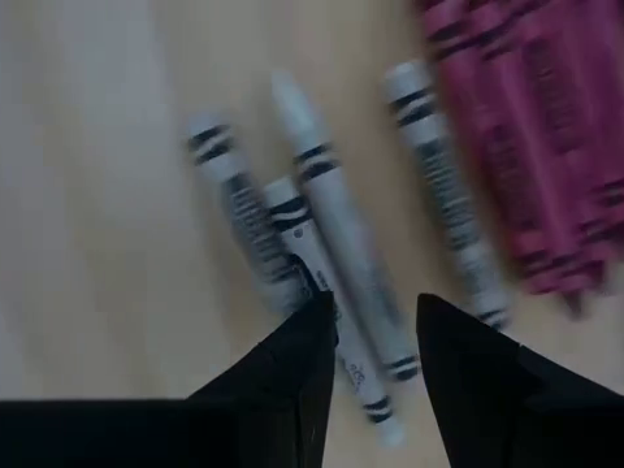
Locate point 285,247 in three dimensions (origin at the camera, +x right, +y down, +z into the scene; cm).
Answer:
(-0.7, 0.4, 11.0)

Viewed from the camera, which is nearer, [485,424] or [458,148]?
[485,424]

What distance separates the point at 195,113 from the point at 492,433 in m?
0.09

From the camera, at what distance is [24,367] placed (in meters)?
0.12

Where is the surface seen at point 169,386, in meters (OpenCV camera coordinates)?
(-0.040, 0.043, 0.122)

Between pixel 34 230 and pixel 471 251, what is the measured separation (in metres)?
0.11

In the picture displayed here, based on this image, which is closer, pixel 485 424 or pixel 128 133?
pixel 485 424

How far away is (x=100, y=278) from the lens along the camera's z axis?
0.12 m

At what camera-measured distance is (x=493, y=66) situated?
0.326ft

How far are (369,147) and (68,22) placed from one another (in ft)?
0.26

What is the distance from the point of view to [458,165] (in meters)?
0.11

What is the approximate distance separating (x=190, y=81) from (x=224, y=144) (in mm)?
17

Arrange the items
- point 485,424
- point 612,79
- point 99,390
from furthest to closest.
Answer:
1. point 99,390
2. point 612,79
3. point 485,424

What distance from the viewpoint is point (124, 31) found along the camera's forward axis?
104mm

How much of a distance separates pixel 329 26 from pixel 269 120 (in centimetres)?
2.7

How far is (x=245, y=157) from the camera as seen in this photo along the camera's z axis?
10.9 cm

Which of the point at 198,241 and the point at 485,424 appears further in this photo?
the point at 198,241

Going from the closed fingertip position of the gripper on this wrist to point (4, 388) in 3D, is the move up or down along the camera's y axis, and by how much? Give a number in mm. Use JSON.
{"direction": "down", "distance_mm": 24}

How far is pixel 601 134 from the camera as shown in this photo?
102mm

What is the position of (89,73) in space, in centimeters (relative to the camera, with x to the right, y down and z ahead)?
(-5.4, -3.9, 10.5)

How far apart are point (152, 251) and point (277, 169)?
1.56 inches

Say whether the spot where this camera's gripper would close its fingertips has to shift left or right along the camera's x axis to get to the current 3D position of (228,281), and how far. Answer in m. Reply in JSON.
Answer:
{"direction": "left", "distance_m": 0.040}

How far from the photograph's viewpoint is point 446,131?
106mm

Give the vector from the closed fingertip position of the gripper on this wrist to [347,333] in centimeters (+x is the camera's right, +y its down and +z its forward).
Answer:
(-0.8, 0.8, 0.6)

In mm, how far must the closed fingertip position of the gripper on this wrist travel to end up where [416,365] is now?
24

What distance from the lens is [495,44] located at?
0.322 ft

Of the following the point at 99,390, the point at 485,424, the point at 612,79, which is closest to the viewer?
the point at 485,424
